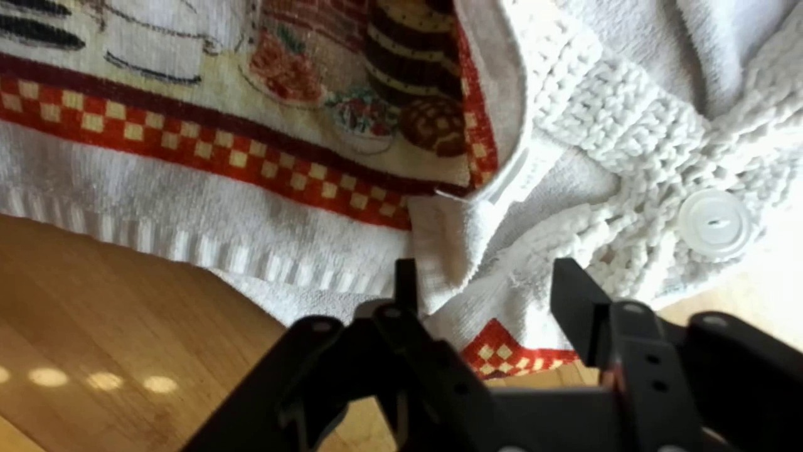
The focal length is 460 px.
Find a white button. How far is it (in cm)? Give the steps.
Pixel: (715, 222)
Opposite edges: (681, 206), (748, 241)
Apparent span = √((748 - 681)² + (241 - 206)²) = 76 px
Physical span ≈ 3.8 cm
Depth = focal length × physical span / apparent span = 460 × 3.8 / 76 = 23.0 cm
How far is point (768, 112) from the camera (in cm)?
20.9
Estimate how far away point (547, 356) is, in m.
0.191
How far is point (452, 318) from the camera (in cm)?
19.1
